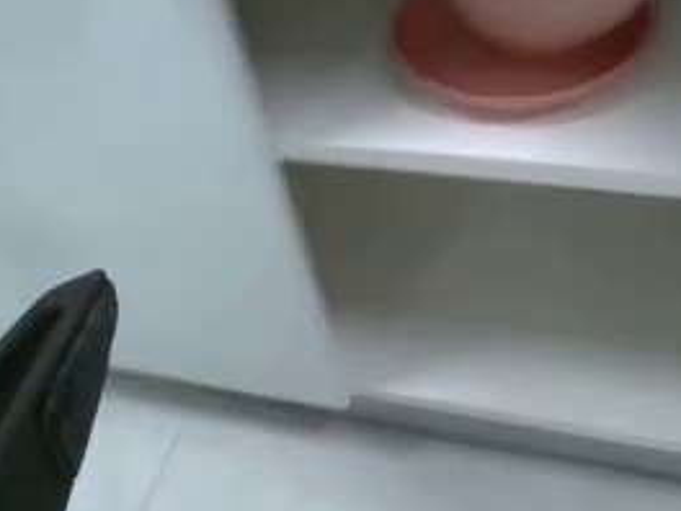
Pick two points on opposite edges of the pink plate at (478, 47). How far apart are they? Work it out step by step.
Actual span ≈ 15.0 cm
Opposite edges: (394, 39), (630, 64)
Apparent span = √((630 - 394)² + (64 - 39)²) = 237 px
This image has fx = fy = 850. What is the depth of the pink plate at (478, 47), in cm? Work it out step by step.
Depth = focal length · actual span / apparent span = 850 · 15.0 / 237 = 53.8 cm
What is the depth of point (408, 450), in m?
0.832
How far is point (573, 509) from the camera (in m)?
0.772
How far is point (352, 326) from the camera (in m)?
0.787
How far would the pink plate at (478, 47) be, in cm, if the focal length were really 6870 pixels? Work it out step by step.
Depth = focal length · actual span / apparent span = 6870 · 15.0 / 237 = 434.8 cm
